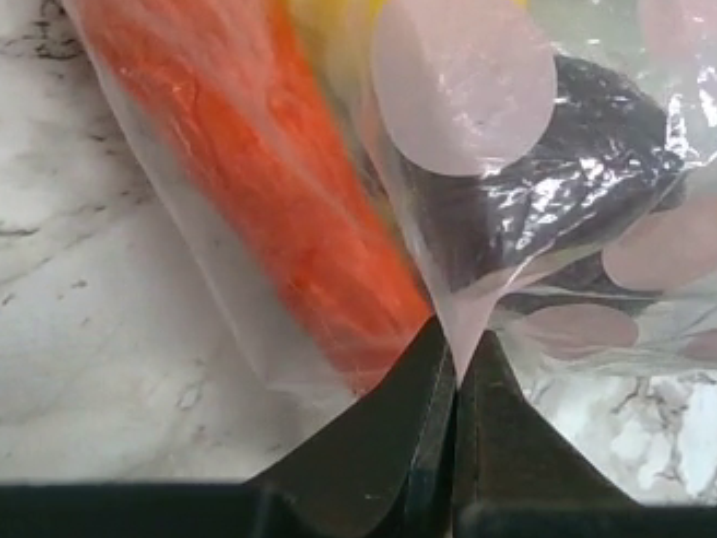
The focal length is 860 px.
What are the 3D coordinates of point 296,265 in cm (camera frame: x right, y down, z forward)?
(-1.2, -0.1, 17.0)

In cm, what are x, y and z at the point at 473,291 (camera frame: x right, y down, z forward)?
(1.7, 0.3, 12.8)

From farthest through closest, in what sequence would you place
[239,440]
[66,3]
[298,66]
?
[239,440], [66,3], [298,66]

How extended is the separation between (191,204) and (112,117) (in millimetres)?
31

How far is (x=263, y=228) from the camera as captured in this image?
0.556 ft

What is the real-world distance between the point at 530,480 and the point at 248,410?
13.4cm

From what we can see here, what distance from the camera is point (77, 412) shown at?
18.2cm

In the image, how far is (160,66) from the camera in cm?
16.5

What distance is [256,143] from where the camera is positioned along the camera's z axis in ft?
0.534

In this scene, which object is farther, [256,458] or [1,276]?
[256,458]

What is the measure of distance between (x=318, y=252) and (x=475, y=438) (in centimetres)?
7.9

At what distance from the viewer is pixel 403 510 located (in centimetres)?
7.4

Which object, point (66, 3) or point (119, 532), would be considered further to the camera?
point (66, 3)

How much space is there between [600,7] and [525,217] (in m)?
0.041

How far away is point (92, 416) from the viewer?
0.184m

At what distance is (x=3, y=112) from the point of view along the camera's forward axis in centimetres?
18.0

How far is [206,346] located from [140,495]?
0.169m

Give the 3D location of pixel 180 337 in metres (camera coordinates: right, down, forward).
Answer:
(-0.039, 0.015, 0.198)

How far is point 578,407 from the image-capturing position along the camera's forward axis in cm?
29.2

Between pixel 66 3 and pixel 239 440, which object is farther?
pixel 239 440

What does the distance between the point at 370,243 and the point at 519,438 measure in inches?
2.93

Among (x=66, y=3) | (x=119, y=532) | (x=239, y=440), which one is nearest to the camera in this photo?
(x=119, y=532)

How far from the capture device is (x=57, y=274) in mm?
183
